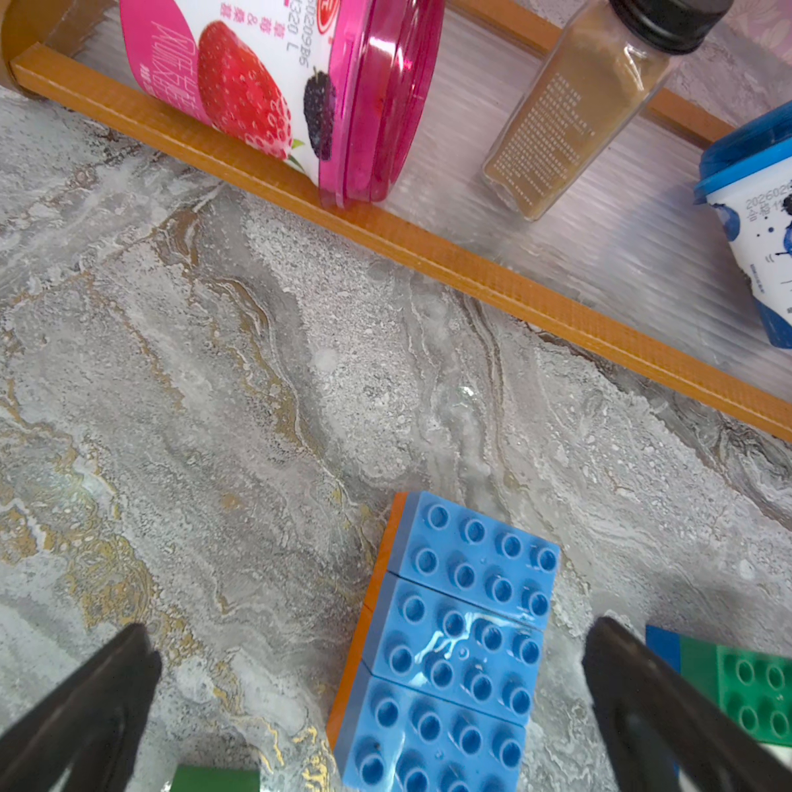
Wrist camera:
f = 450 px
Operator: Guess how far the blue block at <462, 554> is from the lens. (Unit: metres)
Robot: 0.173 m
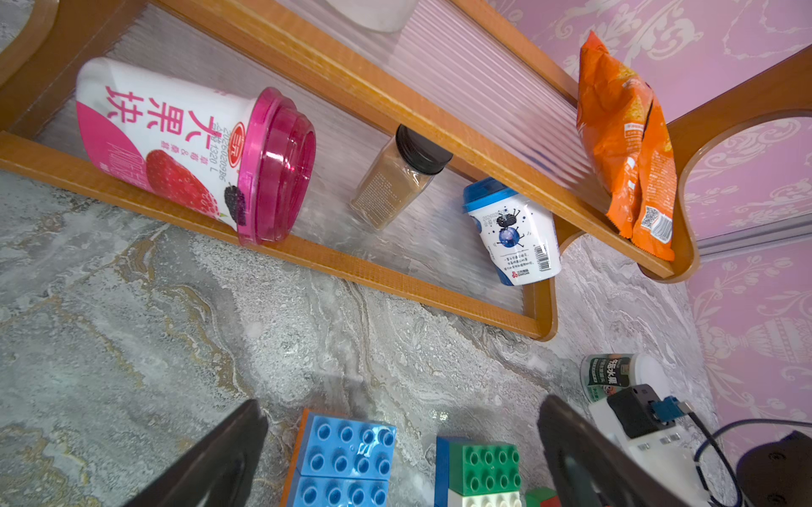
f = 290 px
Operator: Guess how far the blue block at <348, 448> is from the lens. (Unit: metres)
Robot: 0.194 m
